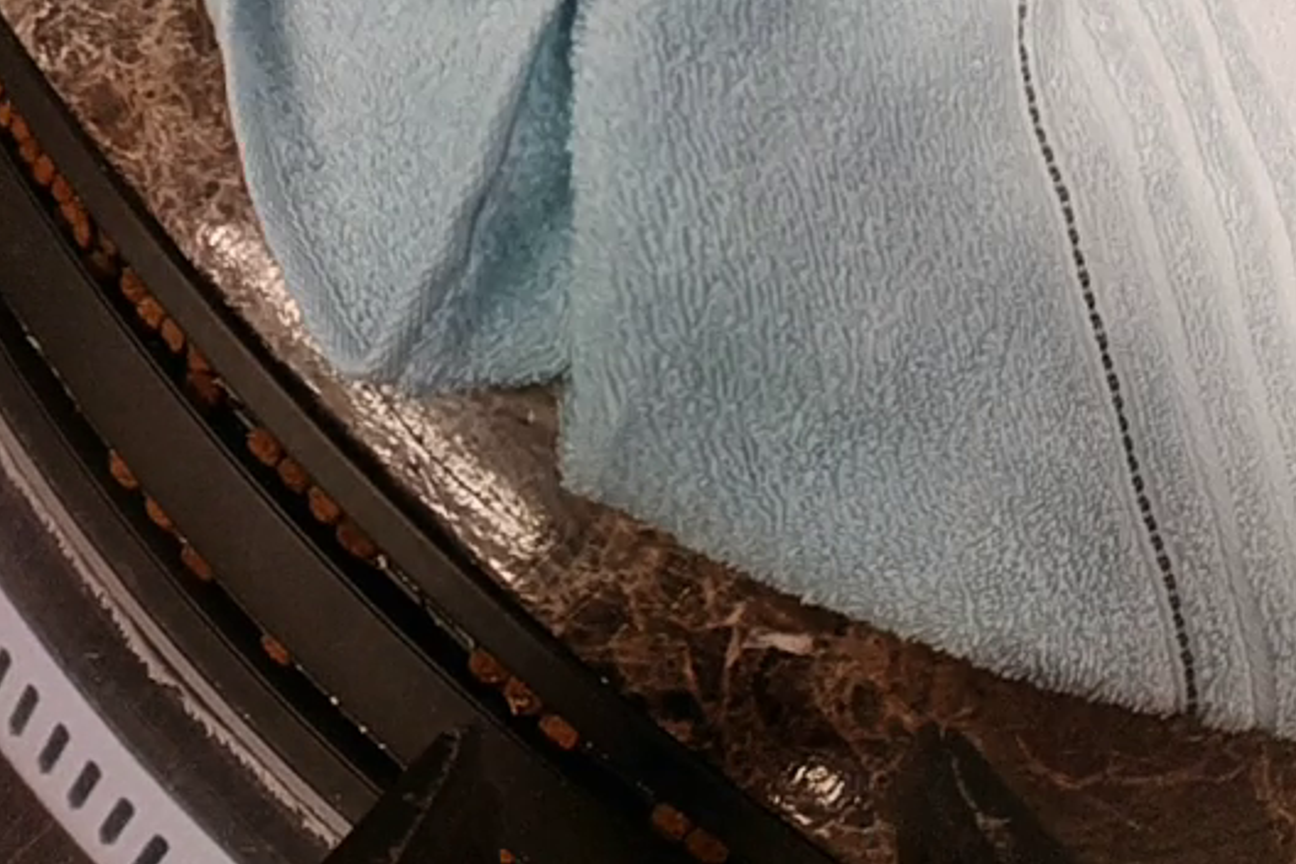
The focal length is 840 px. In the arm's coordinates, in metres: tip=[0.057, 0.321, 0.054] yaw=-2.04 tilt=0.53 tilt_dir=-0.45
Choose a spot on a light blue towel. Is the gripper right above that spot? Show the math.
Light blue towel: at (953, 143)
Where the gripper would land: (700, 667)
Error right in the image: about 0.041 m
Error up in the image: about 0.086 m
Image right, in the arm's axes = (cos(yaw), sin(yaw)) = (cos(-2.04), sin(-2.04)) = (-0.452, -0.892)
Image up, in the arm's axes = (-sin(yaw), cos(yaw)) = (0.892, -0.452)
Move = error right * image right + error up * image up = 0.041 * (-0.452, -0.892) + 0.086 * (0.892, -0.452) = (0.058, -0.075) m
New position = tip + move = (0.057, 0.321) + (0.058, -0.075) = (0.115, 0.246) m
Distance to move = sqrt(0.058^2 + (-0.075)^2) = 0.095 m
Lined up (within 0.02 m)? 0.095 >= 0.02, so no
